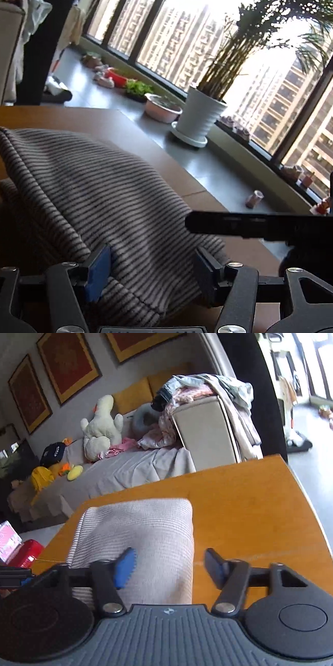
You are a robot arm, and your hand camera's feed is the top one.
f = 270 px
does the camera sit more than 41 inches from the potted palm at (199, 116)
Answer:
Yes
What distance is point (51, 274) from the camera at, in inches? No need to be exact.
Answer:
Around 3 inches
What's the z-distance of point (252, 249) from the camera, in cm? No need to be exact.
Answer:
Around 36 centimetres
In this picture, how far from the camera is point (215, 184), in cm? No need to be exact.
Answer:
Around 181 centimetres
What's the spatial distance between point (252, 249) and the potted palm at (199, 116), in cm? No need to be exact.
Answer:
Around 174 centimetres
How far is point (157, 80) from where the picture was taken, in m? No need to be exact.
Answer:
Around 2.80 metres
